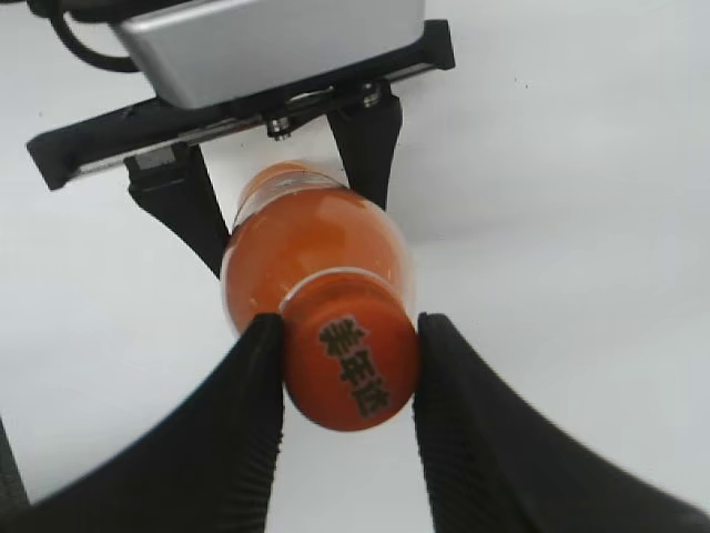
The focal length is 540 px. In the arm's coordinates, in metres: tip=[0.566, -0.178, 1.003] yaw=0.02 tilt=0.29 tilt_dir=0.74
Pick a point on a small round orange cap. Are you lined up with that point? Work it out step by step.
Small round orange cap: at (353, 368)
Spot straight below the gripper: (352, 360)
Offset right in the image ≈ -0.003 m
Offset up in the image ≈ 0.004 m
Image right, in the arm's axes = (cos(yaw), sin(yaw)) = (cos(0.02), sin(0.02)) = (1.000, 0.020)
Image up, in the arm's axes = (-sin(yaw), cos(yaw)) = (-0.020, 1.000)
Move = offset right · image right + offset up · image up = -0.003 · (1.000, 0.020) + 0.004 · (-0.020, 1.000) = (-0.003, 0.004) m
New position = tip + move = (0.566, -0.178) + (-0.003, 0.004) = (0.563, -0.174) m
Length of the move = √((-0.003)² + 0.004²) = 0.005 m
Lined up (within 0.02 m)? 0.005 < 0.02, so yes
